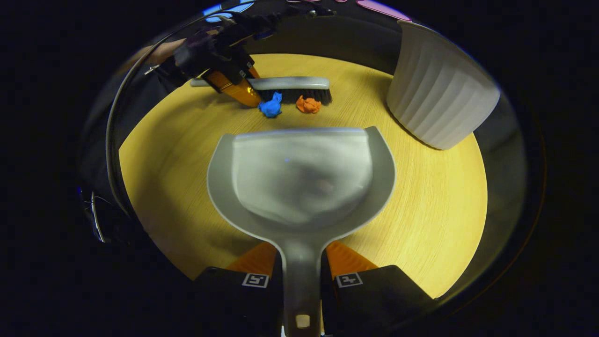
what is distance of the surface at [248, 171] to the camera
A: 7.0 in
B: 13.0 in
A
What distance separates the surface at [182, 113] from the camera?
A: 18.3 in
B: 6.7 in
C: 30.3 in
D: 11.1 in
D
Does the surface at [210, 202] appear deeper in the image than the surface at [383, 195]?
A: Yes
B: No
A
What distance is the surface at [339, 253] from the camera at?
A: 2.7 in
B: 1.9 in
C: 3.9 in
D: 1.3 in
C
